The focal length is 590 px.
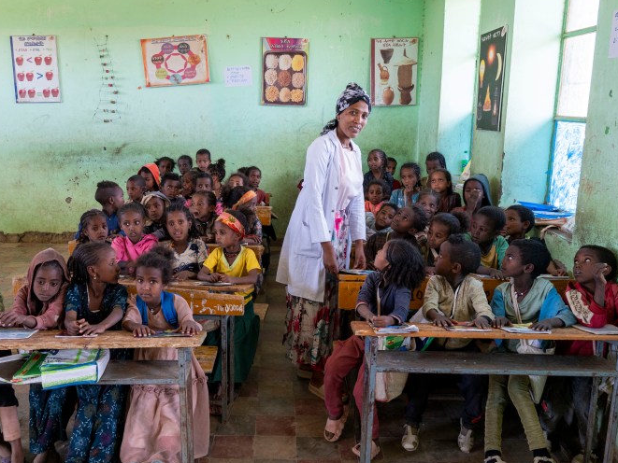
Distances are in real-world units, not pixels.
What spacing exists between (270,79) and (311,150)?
445 centimetres

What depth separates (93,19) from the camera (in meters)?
7.51

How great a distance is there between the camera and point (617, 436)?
3040 mm

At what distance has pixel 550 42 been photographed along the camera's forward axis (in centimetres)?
469

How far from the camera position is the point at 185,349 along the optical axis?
246 centimetres

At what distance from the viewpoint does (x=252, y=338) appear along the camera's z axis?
3846 millimetres

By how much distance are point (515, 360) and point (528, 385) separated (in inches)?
14.4

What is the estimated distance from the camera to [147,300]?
2738mm

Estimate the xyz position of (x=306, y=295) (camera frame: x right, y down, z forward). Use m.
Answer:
(-0.02, 0.39, 3.61)

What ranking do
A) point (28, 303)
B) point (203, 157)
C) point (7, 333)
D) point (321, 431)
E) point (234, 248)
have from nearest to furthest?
point (7, 333), point (28, 303), point (321, 431), point (234, 248), point (203, 157)

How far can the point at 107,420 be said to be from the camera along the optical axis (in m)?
2.68

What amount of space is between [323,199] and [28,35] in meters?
5.89

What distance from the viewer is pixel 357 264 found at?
3.74 meters

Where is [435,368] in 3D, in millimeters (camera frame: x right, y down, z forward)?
(544, 594, 2592)

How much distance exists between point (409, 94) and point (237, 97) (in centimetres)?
223

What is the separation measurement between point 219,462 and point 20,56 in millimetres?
6627

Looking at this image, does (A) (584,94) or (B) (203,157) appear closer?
(A) (584,94)

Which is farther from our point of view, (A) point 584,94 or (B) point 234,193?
(B) point 234,193

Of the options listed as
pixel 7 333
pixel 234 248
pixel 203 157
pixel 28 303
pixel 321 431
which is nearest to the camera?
pixel 7 333

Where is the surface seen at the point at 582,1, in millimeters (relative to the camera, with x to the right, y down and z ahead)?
(1967, -1658, 4458)

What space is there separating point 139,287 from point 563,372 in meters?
1.91

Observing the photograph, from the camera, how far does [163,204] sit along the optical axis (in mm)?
4622
